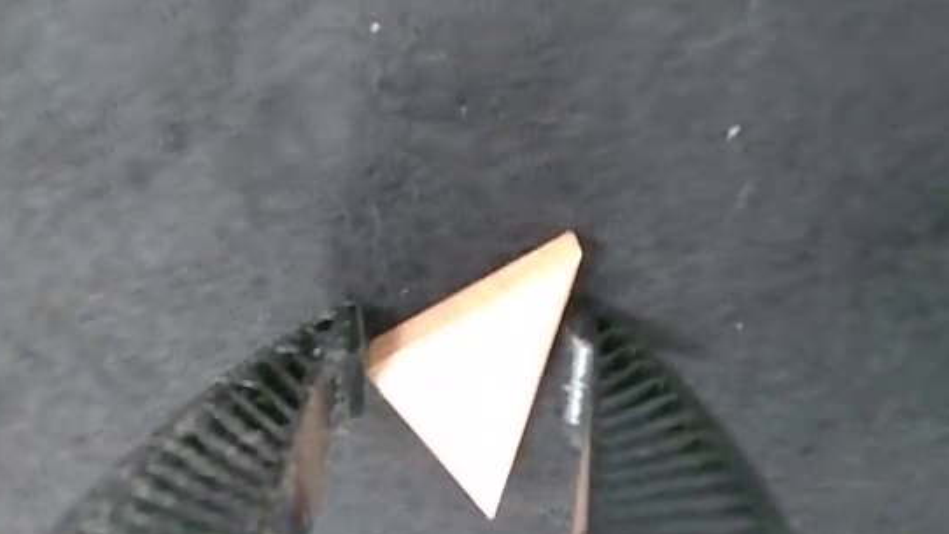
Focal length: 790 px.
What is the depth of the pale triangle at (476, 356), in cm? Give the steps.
Physical span ≈ 2.2 cm
Endpoints: (393, 329), (539, 378)
Span in the image = sqrt((539 - 393)^2 + (378 - 329)^2) = 154 px
Depth = focal length * physical span / span in the image = 790 * 2.2 / 154 = 11.3 cm
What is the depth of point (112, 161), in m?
0.106
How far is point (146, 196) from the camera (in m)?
0.108
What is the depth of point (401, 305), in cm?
11.4
